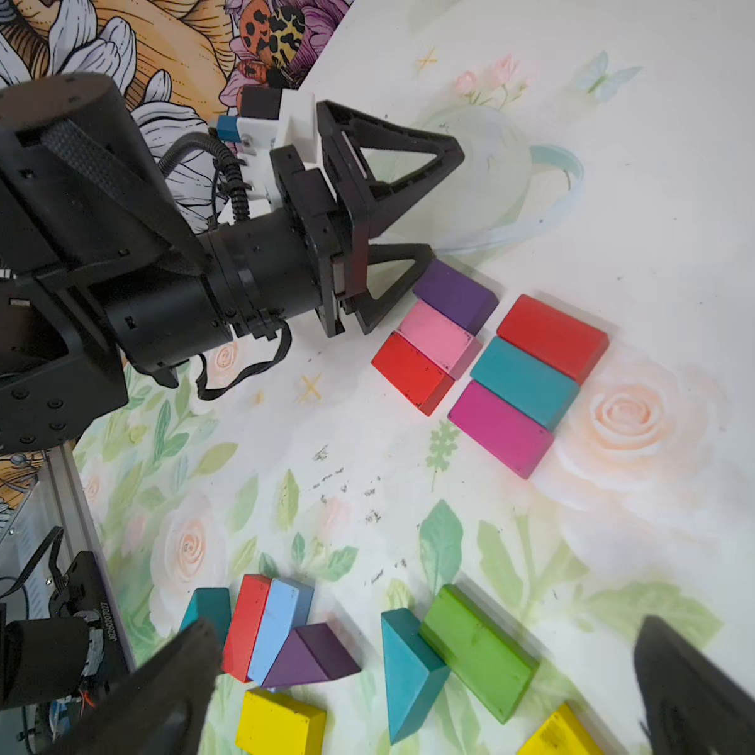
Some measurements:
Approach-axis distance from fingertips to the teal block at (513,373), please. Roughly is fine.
The teal block at (513,373) is 17 centimetres ahead.

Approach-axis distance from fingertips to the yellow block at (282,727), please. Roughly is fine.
The yellow block at (282,727) is 9 centimetres ahead.

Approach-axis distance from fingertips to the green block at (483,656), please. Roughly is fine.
The green block at (483,656) is 8 centimetres ahead.

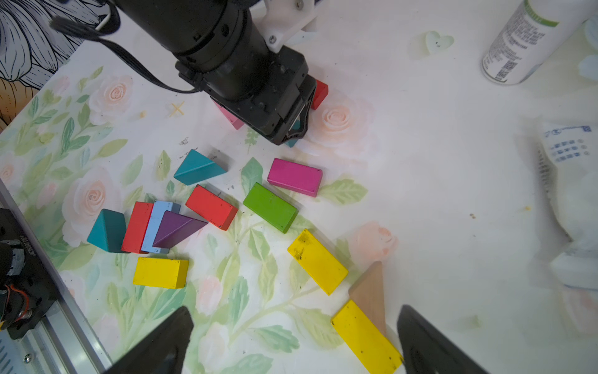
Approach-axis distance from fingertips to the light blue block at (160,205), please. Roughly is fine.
The light blue block at (160,205) is 17 centimetres ahead.

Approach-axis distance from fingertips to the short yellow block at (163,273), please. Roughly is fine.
The short yellow block at (163,273) is 12 centimetres ahead.

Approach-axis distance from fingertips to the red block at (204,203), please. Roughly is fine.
The red block at (204,203) is 16 centimetres ahead.

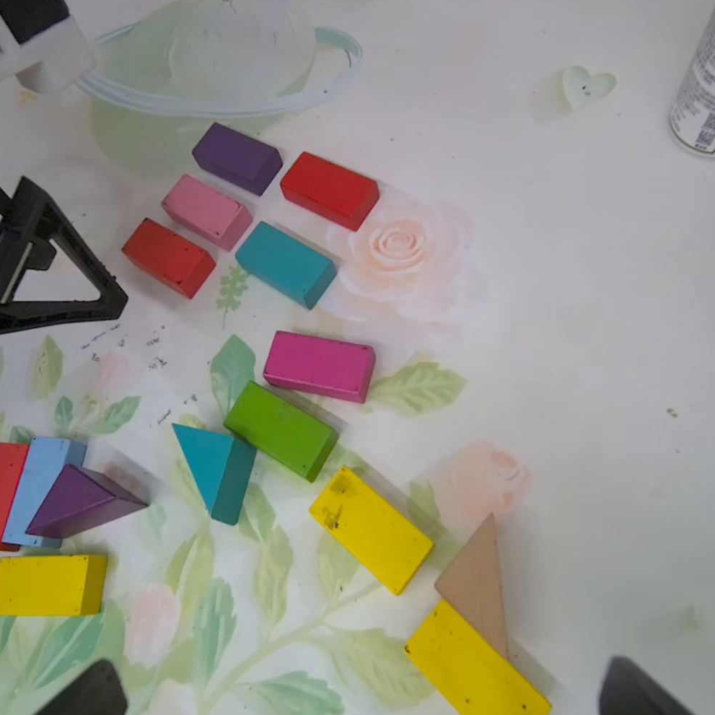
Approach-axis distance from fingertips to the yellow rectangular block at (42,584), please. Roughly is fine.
The yellow rectangular block at (42,584) is 13 centimetres ahead.

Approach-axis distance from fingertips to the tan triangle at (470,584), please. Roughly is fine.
The tan triangle at (470,584) is 9 centimetres ahead.

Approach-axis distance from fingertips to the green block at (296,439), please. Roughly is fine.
The green block at (296,439) is 16 centimetres ahead.

